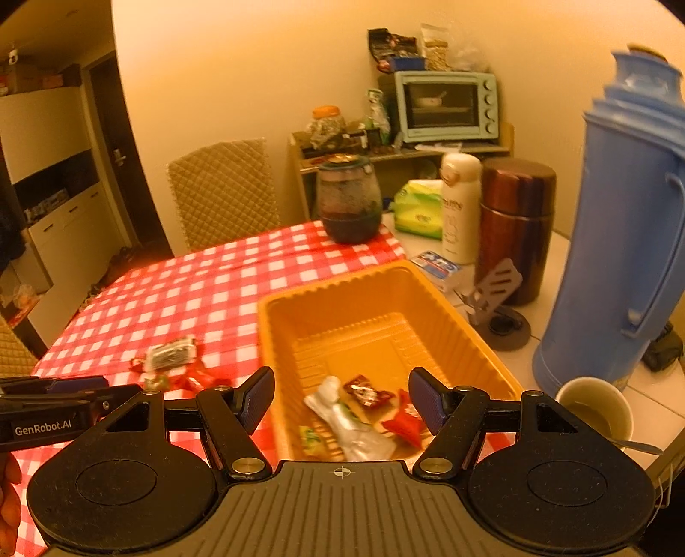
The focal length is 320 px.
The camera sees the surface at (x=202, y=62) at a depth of 102.3 cm.
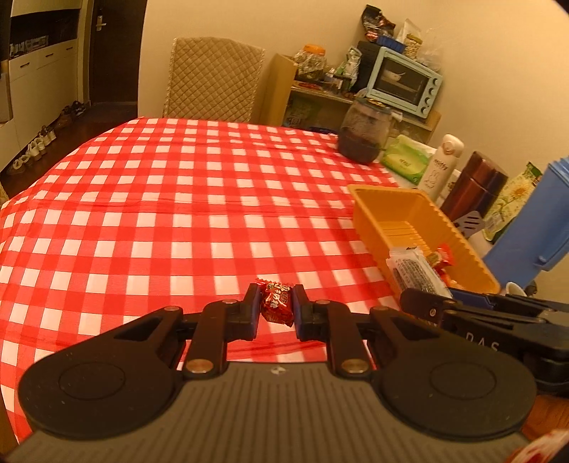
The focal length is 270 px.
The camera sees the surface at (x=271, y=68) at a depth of 121.9 cm.
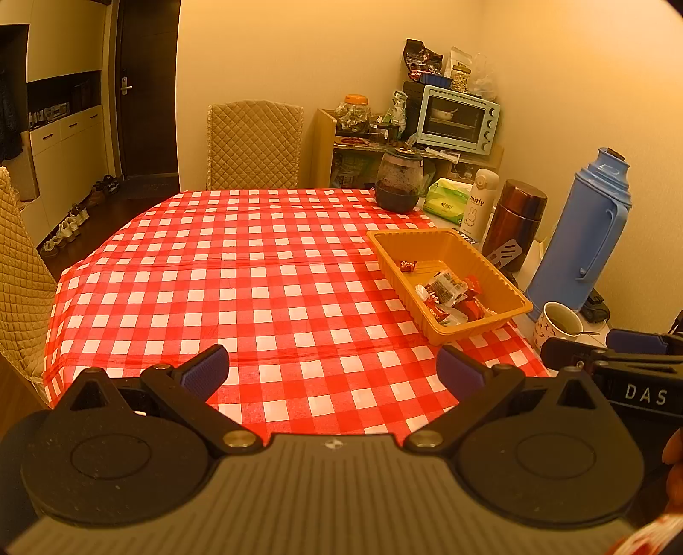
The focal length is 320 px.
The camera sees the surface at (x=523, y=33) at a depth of 99.8 cm.
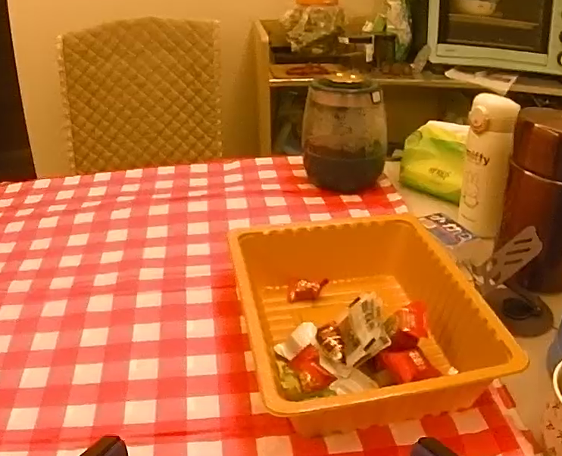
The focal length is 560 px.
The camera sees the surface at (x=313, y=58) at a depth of 143.6 cm.
